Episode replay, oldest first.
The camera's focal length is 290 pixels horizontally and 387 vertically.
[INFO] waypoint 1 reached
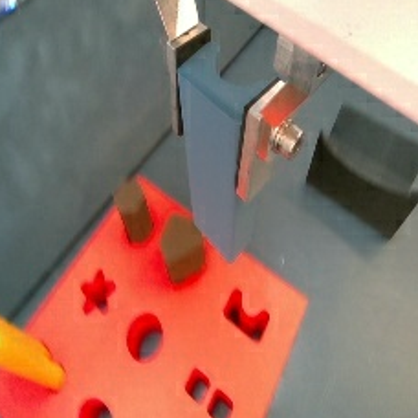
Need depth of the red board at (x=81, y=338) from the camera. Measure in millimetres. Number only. 283
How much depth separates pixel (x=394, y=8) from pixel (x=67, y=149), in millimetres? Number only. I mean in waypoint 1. 311
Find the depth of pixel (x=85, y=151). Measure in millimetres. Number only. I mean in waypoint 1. 387
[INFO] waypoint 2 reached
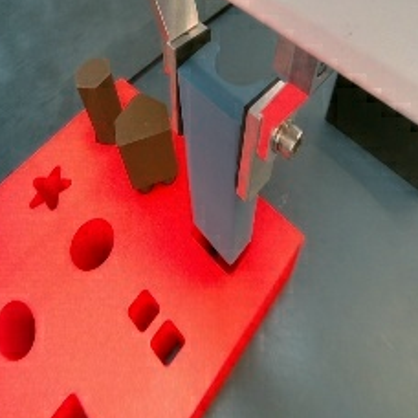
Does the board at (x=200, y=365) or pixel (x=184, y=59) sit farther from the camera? board at (x=200, y=365)
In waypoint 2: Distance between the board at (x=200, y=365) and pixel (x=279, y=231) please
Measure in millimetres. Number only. 93
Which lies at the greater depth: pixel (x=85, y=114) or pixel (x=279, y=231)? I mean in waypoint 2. pixel (x=85, y=114)
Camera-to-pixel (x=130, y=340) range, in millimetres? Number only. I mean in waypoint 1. 294
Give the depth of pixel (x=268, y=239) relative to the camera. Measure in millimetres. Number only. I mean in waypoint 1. 377
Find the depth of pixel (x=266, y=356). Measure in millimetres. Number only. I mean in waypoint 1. 270
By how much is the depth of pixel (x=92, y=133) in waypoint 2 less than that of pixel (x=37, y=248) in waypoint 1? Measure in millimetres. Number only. 81
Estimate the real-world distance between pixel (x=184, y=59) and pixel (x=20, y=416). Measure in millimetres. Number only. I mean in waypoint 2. 191
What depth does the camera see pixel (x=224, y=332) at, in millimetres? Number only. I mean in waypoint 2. 192
